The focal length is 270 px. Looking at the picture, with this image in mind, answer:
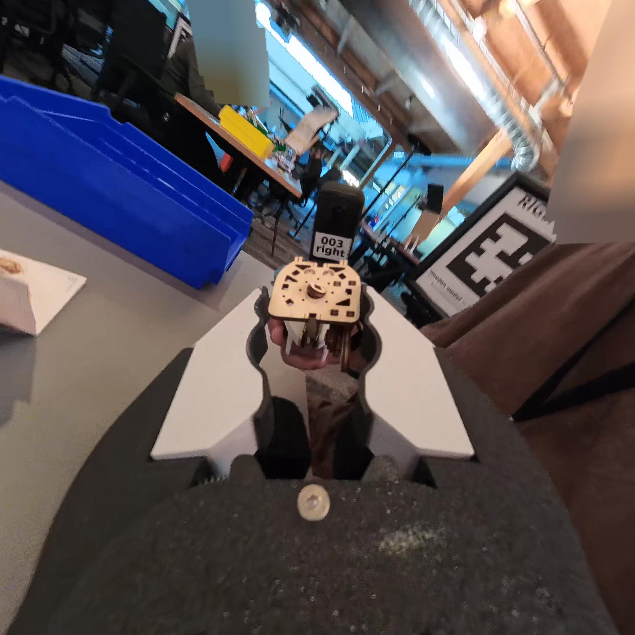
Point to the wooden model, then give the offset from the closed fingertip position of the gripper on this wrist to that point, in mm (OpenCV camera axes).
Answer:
(314, 295), offset (-1, 3, -16)

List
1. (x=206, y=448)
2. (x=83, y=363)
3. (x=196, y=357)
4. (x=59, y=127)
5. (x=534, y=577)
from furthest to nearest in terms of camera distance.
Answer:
1. (x=59, y=127)
2. (x=83, y=363)
3. (x=196, y=357)
4. (x=206, y=448)
5. (x=534, y=577)

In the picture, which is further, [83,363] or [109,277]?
[109,277]

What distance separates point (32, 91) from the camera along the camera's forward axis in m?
0.317

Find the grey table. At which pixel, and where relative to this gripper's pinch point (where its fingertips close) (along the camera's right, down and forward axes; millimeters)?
[103,343], offset (-200, 39, 97)

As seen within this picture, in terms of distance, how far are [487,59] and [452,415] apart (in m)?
4.246

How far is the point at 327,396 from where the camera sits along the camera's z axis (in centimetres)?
58.2

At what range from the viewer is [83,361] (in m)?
0.227

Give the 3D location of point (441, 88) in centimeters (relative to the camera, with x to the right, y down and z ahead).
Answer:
(158.2, -293.0, 340.3)

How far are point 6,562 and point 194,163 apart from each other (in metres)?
1.993

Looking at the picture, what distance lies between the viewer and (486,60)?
2806mm

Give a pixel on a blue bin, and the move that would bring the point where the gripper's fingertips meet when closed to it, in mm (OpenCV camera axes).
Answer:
[120, 178], offset (-232, -149, 161)

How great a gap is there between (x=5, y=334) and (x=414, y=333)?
0.297 m

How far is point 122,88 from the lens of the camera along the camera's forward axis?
1471 mm

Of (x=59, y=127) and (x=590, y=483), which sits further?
(x=59, y=127)

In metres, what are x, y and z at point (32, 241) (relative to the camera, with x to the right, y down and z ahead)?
(-0.304, -0.081, 0.284)

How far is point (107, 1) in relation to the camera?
2.337m

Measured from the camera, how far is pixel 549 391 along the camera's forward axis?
23.7 cm

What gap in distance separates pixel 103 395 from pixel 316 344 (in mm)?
188

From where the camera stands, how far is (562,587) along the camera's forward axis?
0.142 feet
